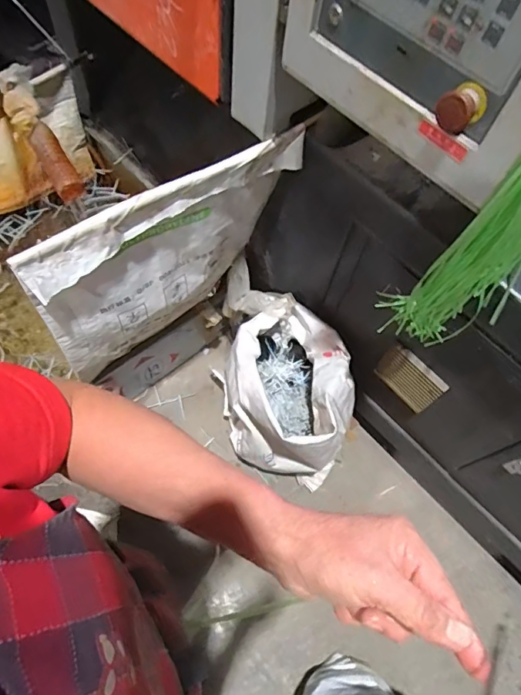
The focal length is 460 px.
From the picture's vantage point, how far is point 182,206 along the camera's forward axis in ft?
2.636

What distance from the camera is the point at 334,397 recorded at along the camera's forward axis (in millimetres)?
1069

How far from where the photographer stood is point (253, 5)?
0.662 meters

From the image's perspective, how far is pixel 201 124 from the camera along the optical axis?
1.471 metres

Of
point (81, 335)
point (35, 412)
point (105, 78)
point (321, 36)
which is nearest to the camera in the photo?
point (35, 412)

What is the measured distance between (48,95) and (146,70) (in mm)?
309

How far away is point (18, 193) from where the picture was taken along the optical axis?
1454 millimetres

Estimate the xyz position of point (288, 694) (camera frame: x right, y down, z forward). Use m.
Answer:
(0.069, 0.868, 1.098)

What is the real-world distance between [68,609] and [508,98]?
1.920ft

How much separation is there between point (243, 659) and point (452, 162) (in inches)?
46.45

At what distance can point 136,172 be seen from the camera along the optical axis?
156.1 cm

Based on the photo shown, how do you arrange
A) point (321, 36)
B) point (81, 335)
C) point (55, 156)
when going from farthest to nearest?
point (55, 156) → point (81, 335) → point (321, 36)

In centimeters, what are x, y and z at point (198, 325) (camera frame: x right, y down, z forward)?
(-18.4, -6.1, 133.1)

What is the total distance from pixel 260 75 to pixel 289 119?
98mm

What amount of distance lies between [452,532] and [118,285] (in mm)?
1117

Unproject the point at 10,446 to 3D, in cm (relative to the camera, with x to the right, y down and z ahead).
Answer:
(-14.8, 5.9, 25.7)

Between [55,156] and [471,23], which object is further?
[55,156]

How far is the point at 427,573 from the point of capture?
0.265 m

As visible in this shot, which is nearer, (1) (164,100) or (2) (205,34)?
(2) (205,34)

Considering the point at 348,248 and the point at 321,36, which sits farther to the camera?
the point at 348,248

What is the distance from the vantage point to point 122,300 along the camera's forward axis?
35.18 inches

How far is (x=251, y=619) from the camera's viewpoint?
1.165m

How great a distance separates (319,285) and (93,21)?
36.17 inches
